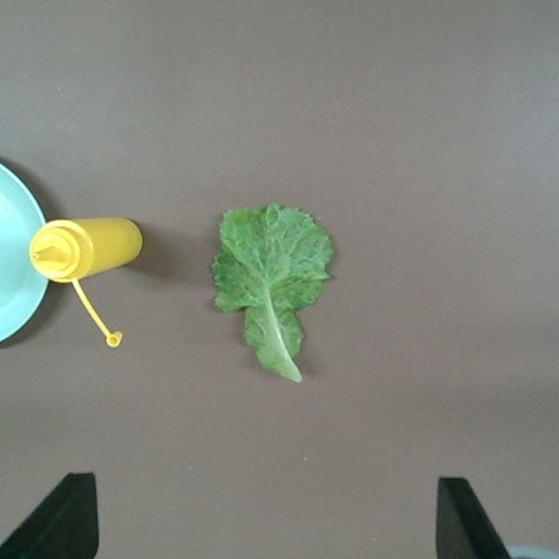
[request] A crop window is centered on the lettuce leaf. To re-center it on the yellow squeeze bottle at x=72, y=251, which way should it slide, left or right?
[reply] left
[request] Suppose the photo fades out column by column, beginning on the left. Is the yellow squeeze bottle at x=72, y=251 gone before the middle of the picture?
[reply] yes
